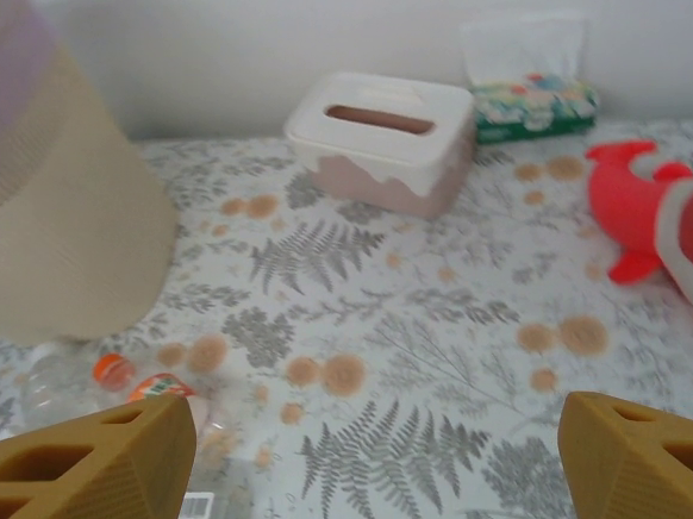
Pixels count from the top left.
Find the distance between the floral-printed table cover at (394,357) and the camera.
a: 0.26 m
b: 0.43 m
-> b
What's the distance from the claw tips to the beige bin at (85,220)?
a: 1.36 m
b: 0.76 m
c: 0.42 m
-> c
From the wrist camera view, is the floral-printed table cover on the gripper's left side?
a: No
b: Yes
-> a
